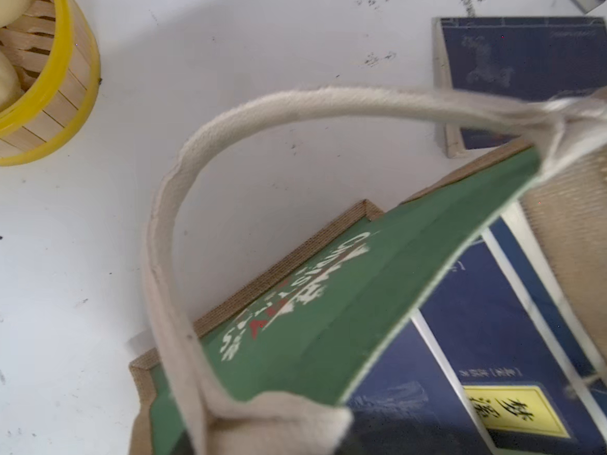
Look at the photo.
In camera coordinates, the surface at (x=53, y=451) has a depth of 0.265 m.
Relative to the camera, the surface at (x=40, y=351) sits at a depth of 0.269 m.
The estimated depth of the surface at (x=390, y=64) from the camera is 0.365 m.
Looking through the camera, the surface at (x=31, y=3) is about 0.258 m away.
